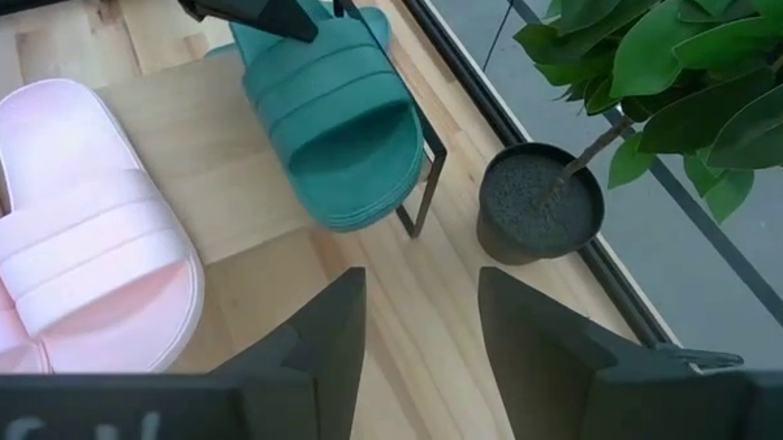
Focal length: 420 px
If the arm jogs its gripper a bit to the left in the camera image, does that move it away from or toward the teal slide located at (332, 102)?
Answer: toward
With the origin at the teal slide located at (332, 102) and x increasing to the left in the image, is the plant located at (673, 44)'s x coordinate positive or negative?
Answer: negative
If the camera were focused on the teal slide located at (332, 102), would switching to the plant located at (673, 44) mean focusing nearer?
Answer: yes
Of the plant located at (673, 44) and the teal slide located at (332, 102), is the teal slide located at (332, 102) the one that isn't nearer the camera?
Answer: yes
